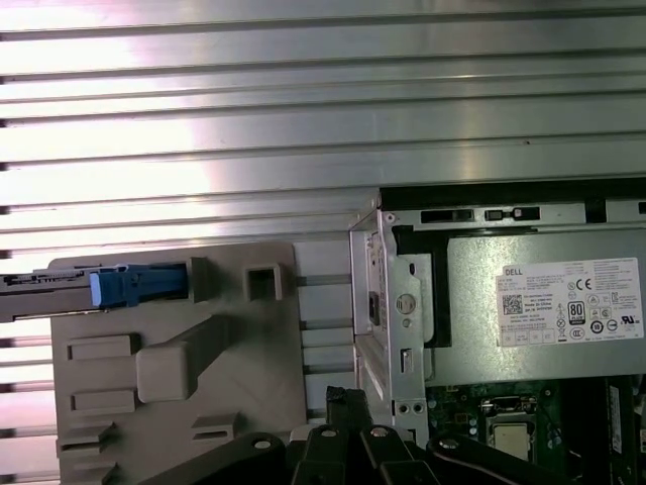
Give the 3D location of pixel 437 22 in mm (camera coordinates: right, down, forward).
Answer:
(107, -211, 372)

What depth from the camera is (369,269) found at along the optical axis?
1.111 feet

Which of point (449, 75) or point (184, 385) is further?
point (449, 75)

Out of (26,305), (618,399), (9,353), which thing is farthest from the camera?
(9,353)

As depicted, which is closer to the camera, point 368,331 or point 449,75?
point 368,331

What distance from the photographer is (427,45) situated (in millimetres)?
371

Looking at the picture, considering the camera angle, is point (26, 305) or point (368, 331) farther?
point (368, 331)

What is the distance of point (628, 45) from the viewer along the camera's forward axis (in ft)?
1.23

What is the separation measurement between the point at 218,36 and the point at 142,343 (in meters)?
0.29

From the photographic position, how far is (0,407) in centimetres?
35.3

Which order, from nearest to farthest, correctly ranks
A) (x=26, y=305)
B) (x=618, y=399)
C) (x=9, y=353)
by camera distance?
1. (x=26, y=305)
2. (x=618, y=399)
3. (x=9, y=353)

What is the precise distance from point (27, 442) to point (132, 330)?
0.452ft

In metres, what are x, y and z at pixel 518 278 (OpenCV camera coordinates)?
(0.101, 0.016, 0.207)

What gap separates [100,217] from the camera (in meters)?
0.36

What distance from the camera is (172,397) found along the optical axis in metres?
0.21

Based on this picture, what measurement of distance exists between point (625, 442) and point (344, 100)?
37.3 centimetres

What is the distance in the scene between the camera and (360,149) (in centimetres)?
36.7

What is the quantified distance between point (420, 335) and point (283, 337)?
18.9 centimetres

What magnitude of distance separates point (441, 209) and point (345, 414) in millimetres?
110

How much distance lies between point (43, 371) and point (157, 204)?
7.14 inches

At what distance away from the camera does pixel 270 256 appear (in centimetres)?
35.9

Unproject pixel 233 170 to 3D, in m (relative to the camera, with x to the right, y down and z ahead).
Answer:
(-0.082, -0.070, 0.364)

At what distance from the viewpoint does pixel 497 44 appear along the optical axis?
1.224 feet
